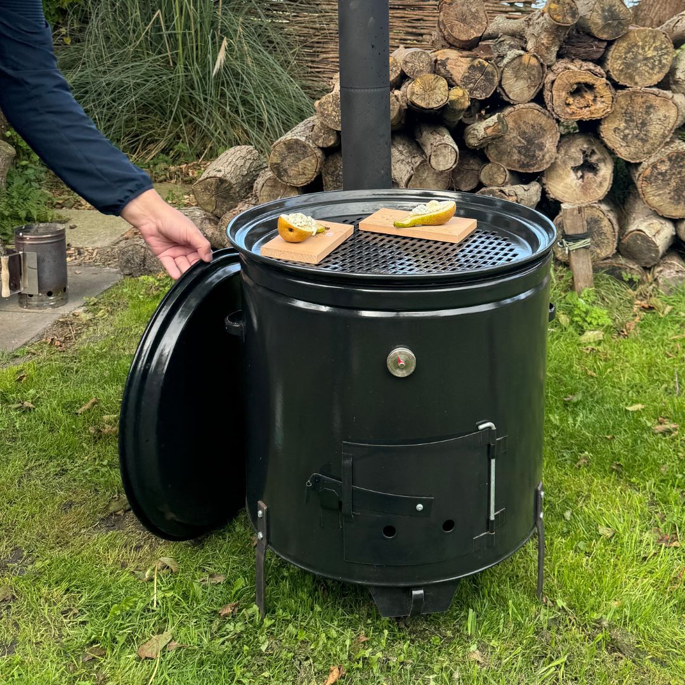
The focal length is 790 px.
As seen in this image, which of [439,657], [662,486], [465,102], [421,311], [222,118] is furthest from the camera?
[222,118]

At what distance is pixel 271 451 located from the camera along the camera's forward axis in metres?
2.34

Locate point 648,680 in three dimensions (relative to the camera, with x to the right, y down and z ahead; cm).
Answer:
(90, 99, 232)

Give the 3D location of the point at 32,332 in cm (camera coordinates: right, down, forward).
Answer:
(-182, -6, 464)

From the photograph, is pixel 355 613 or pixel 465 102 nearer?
pixel 355 613

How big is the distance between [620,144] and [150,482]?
12.3 feet

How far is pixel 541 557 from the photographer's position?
8.43 feet

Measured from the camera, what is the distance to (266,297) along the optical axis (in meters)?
2.19

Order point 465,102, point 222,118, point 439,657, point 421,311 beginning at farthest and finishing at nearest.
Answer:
point 222,118 > point 465,102 > point 439,657 > point 421,311

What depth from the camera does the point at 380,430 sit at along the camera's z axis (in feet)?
6.95

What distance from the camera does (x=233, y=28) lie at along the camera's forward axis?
7.57 meters

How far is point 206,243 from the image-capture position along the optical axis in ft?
8.39

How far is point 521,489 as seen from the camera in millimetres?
2375

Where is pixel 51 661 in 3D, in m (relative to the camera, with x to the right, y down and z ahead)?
(-0.88, 0.96, 2.38)

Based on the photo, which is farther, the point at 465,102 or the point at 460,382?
the point at 465,102

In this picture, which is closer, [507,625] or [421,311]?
[421,311]

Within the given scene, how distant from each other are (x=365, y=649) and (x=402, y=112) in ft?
10.8

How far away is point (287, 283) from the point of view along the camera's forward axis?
2.11 meters

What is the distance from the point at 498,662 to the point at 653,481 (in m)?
1.21

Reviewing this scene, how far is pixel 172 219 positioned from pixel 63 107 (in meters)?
0.49

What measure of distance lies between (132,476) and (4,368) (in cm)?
205

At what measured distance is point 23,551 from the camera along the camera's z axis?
112 inches

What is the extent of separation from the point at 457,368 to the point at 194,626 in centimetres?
121
